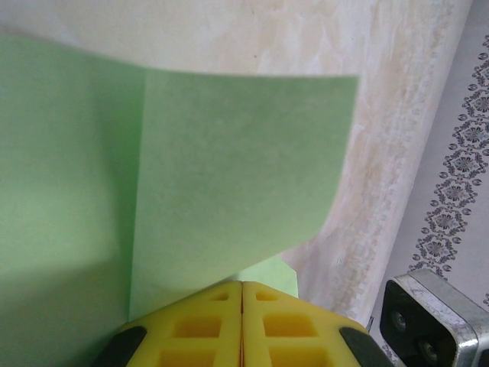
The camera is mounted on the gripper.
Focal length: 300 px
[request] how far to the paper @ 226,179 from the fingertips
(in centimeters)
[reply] 4.5
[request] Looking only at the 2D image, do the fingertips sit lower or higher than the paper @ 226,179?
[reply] lower
